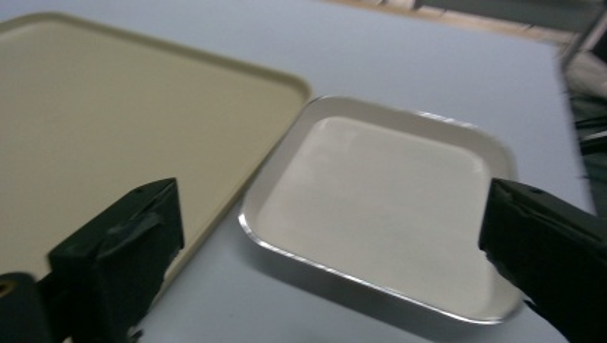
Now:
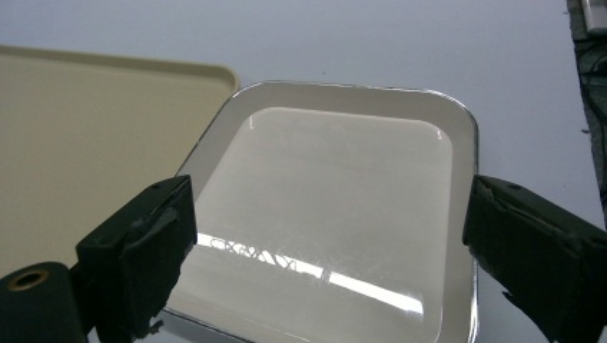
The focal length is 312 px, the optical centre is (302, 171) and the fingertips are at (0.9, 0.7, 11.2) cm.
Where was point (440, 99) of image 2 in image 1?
[482, 134]
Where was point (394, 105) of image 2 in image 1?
[444, 133]
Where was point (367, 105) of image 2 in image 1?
[421, 129]
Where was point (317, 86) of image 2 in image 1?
[381, 107]
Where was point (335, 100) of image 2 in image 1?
[395, 121]
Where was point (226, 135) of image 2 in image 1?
[303, 132]
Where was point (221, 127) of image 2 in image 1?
[299, 128]
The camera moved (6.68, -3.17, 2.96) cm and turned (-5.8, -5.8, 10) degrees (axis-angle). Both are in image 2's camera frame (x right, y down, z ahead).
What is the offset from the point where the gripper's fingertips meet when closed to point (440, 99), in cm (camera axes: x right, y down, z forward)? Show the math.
Match in image 1: (482, 134)
Lens distortion: small
With the camera's turn undone = (482, 134) rotated by (5.8, 5.8, -10) degrees = (519, 61)
Parallax in x = 519 - 440 = 79 px
Pixels from centre = 519 - 302 = 217 px
Depth = (focal length · move right - pixels from centre · move ahead) / parallax = (312 · 6.68 - 217 · 2.96) / 79 = (2084.16 - 642.32) / 79 = 1441.84 / 79 = 18.3 cm
Right of the camera = (x - centre x) · depth / focal length = (440 - 302) · 18.3 / 312 = 8.1 cm
Down from the camera = (y - centre y) · depth / focal length = (99 - 171) · 18.3 / 312 = -4.2 cm
Offset = (right, down, depth) - fingertips = (8.1, -4.2, 18.3) - (0.9, 0.7, 11.2) = (7.2, -4.9, 7.1) cm
If I closed now, would that point be between the fingertips? no
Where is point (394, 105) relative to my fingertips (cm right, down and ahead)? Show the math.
Match in image 1: (444, 133)
Lens distortion: small
With the camera's turn undone = (444, 133) rotated by (5.8, 5.8, -10) degrees = (475, 69)
Parallax in x = 475 - 394 = 81 px
Pixels from centre = 475 - 302 = 173 px
Depth = (focal length · move right - pixels from centre · move ahead) / parallax = (312 · 6.68 - 173 · 2.96) / 81 = (2084.16 - 512.08) / 81 = 1572.08 / 81 = 19.4 cm
Right of the camera = (x - centre x) · depth / focal length = (394 - 302) · 19.4 / 312 = 5.7 cm
Down from the camera = (y - centre y) · depth / focal length = (105 - 171) · 19.4 / 312 = -4.1 cm
Offset = (right, down, depth) - fingertips = (5.7, -4.1, 19.4) - (0.9, 0.7, 11.2) = (4.8, -4.8, 8.2) cm
If I closed now, would that point be between the fingertips? no
